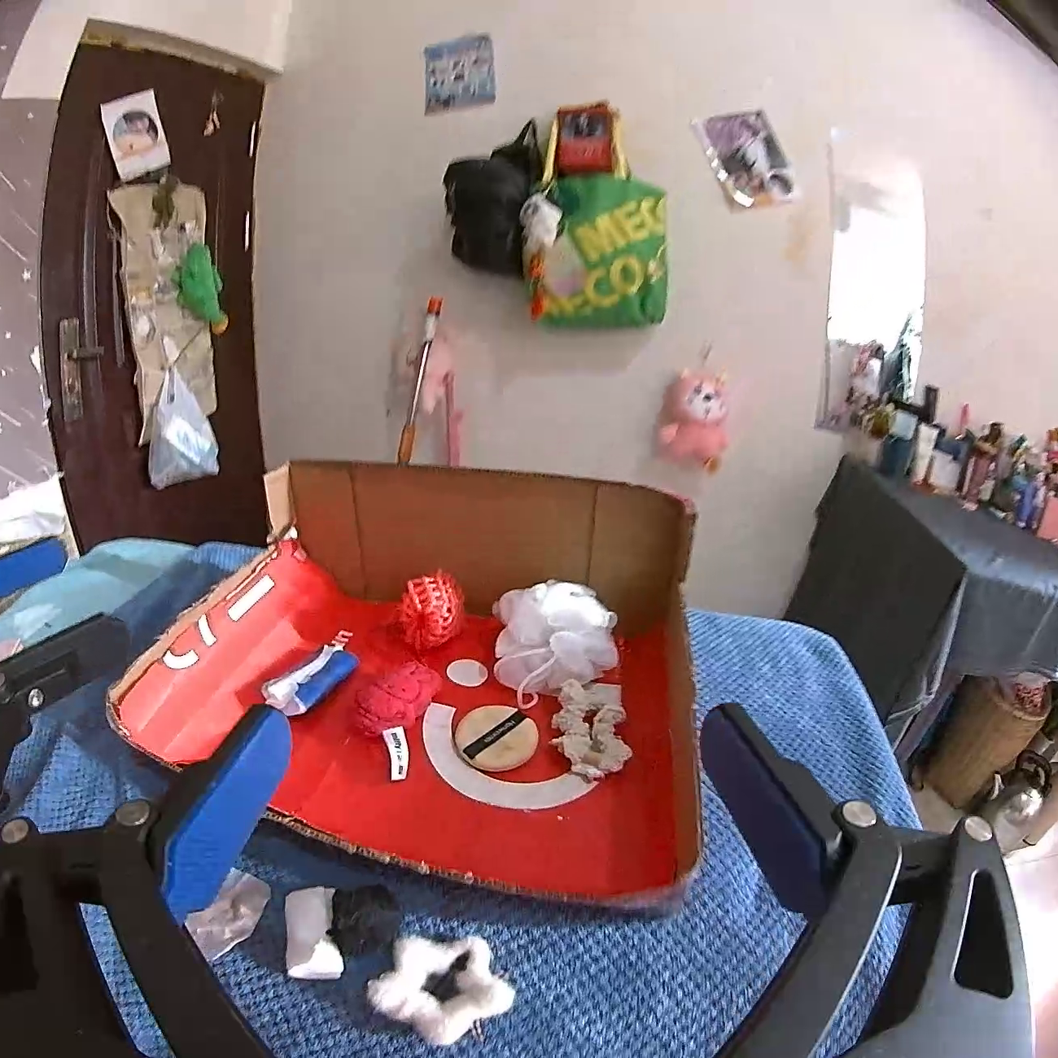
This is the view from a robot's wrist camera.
- Bucketing x into two bins where bin 0 is the right half, which does the black pom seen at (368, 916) fall in, column 1 or column 0?
= column 1
- If a sensor reports each object's distance from the lens in meters, which reading would be higher, the red yarn ball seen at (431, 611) or the black pom?
= the red yarn ball
- Towing the red yarn ball and the black pom away from the lens together, is the red yarn ball the trailing one?
= no
- If the photo is cropped starting at the upper edge, would the black pom be removed before the red yarn ball?
= no
